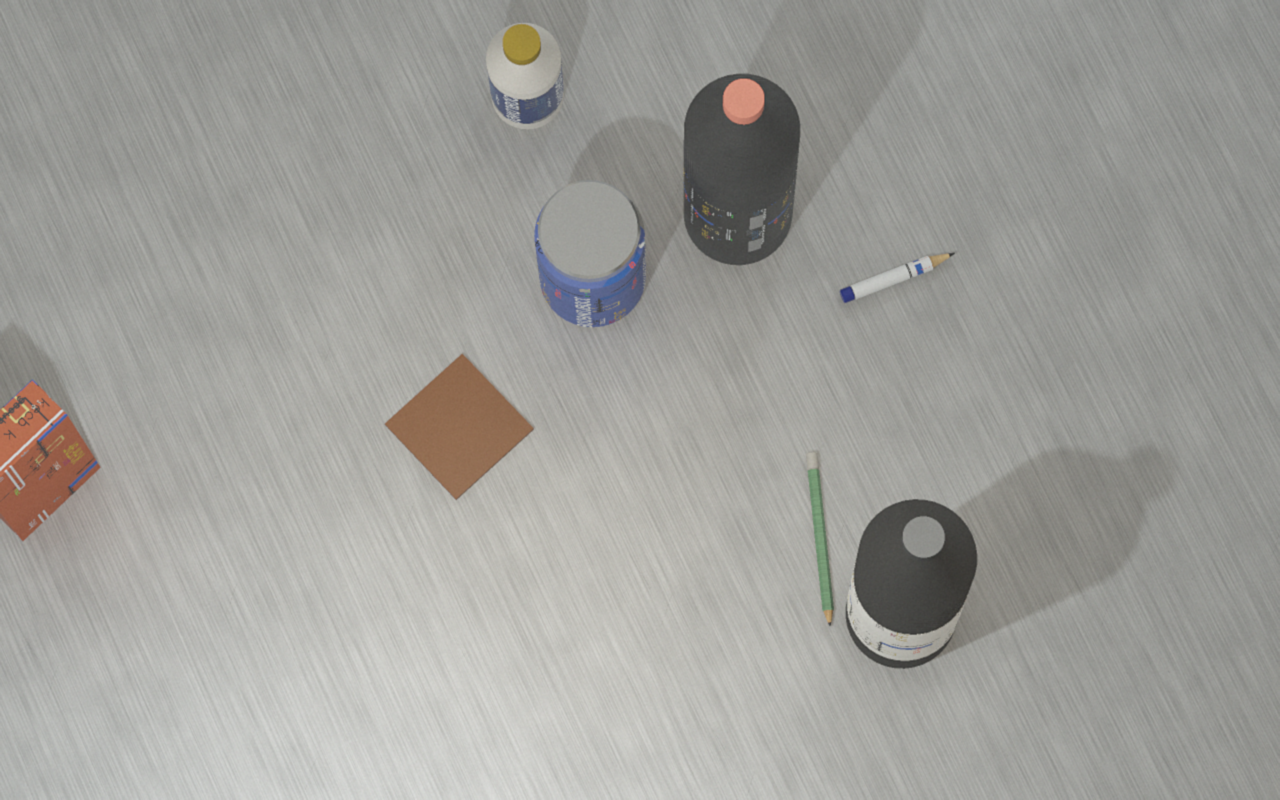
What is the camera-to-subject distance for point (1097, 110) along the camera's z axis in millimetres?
3400

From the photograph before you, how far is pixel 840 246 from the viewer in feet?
11.077

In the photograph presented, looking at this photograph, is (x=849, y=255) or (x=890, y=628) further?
(x=849, y=255)

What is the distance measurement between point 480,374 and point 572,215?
18.6cm

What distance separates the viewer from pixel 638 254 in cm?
324.2

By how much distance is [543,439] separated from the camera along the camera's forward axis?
3343mm

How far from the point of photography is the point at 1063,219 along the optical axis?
338.0 cm

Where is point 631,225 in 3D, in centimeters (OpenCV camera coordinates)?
(-0.7, -13.4, 322.9)

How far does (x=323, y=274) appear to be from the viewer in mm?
3375

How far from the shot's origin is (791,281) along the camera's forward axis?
3.370 meters

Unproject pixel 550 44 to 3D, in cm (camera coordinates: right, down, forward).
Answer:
(-7.0, -28.0, 330.6)

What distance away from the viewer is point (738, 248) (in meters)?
3.323

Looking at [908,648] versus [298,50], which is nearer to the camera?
[908,648]

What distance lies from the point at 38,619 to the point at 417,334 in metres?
0.376

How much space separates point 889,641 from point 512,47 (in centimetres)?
54.8

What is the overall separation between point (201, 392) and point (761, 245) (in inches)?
18.19

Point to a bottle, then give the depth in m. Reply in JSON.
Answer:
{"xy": [910, 583], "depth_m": 3.044}
